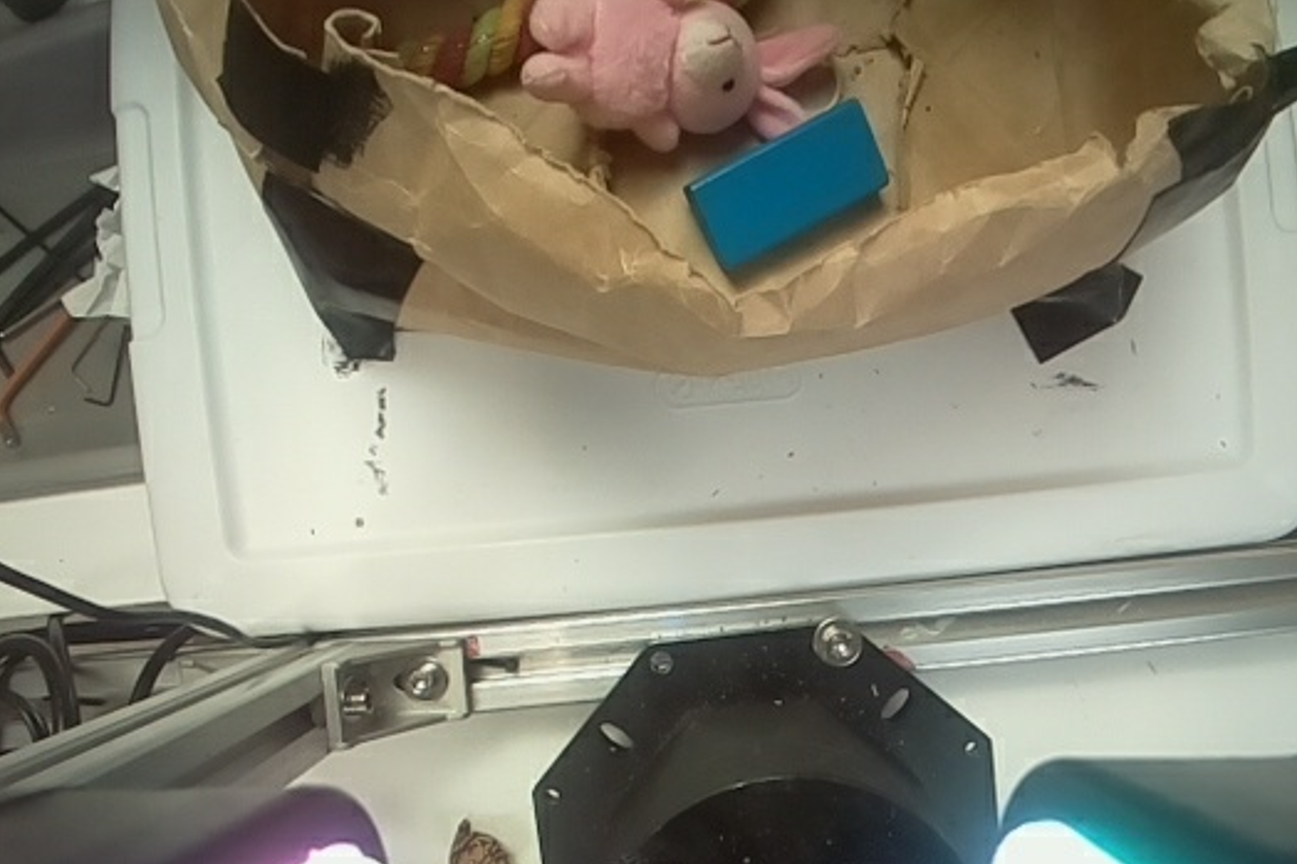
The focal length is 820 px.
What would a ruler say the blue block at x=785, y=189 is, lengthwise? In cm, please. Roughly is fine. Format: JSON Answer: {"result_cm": 7}
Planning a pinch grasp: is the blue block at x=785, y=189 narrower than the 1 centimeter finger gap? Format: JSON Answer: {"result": false}
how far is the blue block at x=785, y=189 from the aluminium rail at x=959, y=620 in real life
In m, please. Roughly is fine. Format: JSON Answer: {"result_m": 0.16}
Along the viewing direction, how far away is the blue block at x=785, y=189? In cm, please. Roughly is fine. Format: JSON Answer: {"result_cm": 27}
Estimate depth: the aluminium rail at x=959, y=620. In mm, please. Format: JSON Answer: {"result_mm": 296}
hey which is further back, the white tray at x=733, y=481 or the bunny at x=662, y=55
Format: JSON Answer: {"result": "white tray"}
